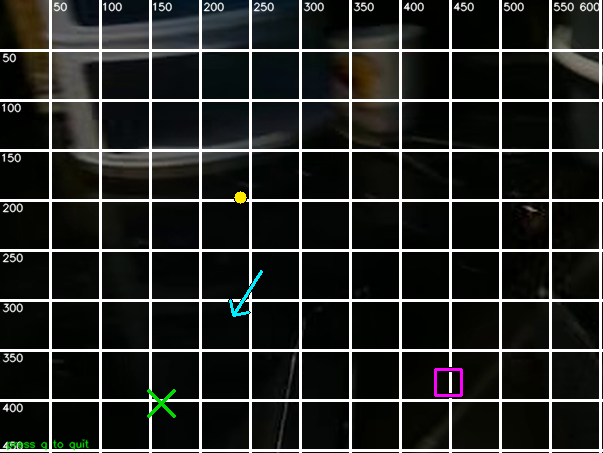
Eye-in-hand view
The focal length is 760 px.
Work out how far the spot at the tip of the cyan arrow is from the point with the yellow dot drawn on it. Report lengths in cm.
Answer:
17.3
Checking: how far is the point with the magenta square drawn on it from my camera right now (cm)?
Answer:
31.5
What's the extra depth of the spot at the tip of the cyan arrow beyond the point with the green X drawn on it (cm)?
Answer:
6.2
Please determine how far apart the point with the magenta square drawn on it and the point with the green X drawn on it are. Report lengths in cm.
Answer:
11.5
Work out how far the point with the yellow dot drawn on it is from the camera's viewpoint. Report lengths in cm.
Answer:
52.5
